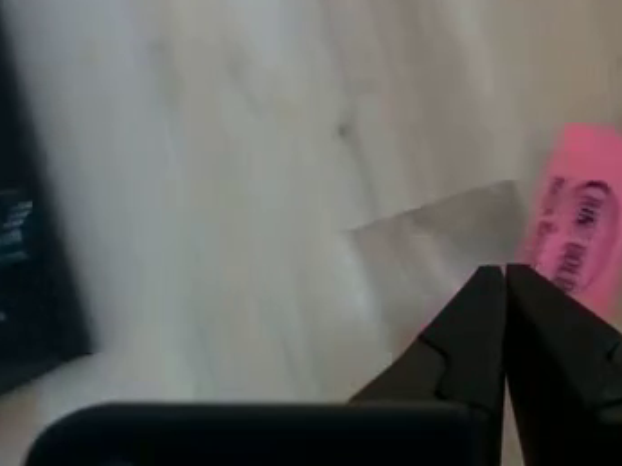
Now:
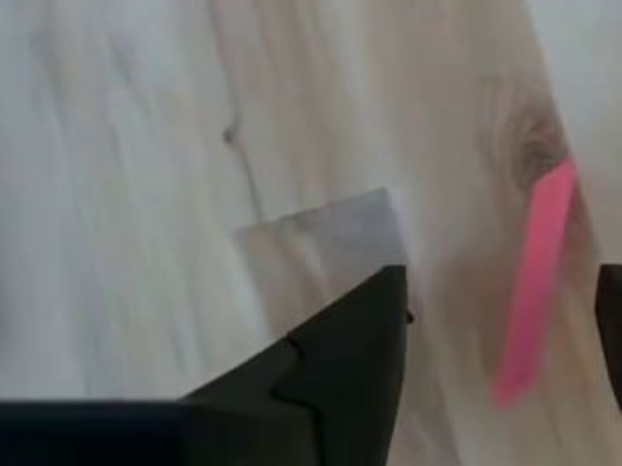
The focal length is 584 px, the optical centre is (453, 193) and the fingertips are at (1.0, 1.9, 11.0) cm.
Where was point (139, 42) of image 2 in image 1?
[251, 42]
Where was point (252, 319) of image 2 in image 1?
[368, 322]
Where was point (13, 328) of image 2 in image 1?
[123, 334]
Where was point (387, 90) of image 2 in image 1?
[510, 77]
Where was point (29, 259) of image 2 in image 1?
[140, 263]
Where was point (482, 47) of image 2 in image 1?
[615, 27]
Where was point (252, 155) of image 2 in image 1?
[367, 151]
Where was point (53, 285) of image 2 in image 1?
[163, 288]
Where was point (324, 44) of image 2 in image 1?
[441, 34]
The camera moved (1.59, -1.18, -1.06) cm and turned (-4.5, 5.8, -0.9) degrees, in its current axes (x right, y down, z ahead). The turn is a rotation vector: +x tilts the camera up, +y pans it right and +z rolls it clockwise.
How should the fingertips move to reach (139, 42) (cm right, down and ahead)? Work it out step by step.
Match in image 1: (251, 42)
Lens distortion: small
Corrected for the turn = (251, 42) rotated by (4.5, -5.8, 0.9) degrees = (179, -20)
Parallax in y = -20 - 42 = -62 px
Pixels from centre = -20 - 193 = -213 px
Depth = (focal length * move down - pixels from centre * move ahead) / parallax = (584 * (-1.18) - (-213) * (-1.06)) / (-62) = (-689.12 - 225.78) / (-62) = -914.9 / (-62) = 14.8 cm
Right of the camera = (x - centre x) * depth / focal length = (139 - 453) * 14.8 / 584 = -8.0 cm
Down from the camera = (y - centre y) * depth / focal length = (42 - 193) * 14.8 / 584 = -3.8 cm
From the fingertips = (right, down, depth) - fingertips = (-8.0, -3.8, 14.8) - (1.0, 1.9, 11.0) = (-9.0, -5.7, 3.8) cm
Would the fingertips close on that exact spot? no
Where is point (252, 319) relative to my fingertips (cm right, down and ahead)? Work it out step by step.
Match in image 1: (368, 322)
Lens distortion: small
Corrected for the turn = (368, 322) rotated by (4.5, -5.8, 0.9) degrees = (306, 275)
Parallax in x = 306 - 252 = 54 px
Pixels from centre = 306 - 453 = -147 px
Depth = (focal length * move right - pixels from centre * move ahead) / parallax = (584 * 1.59 - (-147) * (-1.06)) / 54 = (928.56 - 155.82) / 54 = 772.74 / 54 = 14.3 cm
Right of the camera = (x - centre x) * depth / focal length = (252 - 453) * 14.3 / 584 = -4.9 cm
Down from the camera = (y - centre y) * depth / focal length = (319 - 193) * 14.3 / 584 = 3.1 cm
From the fingertips = (right, down, depth) - fingertips = (-4.9, 3.1, 14.3) - (1.0, 1.9, 11.0) = (-5.9, 1.2, 3.3) cm
Would the fingertips close on that exact spot? no
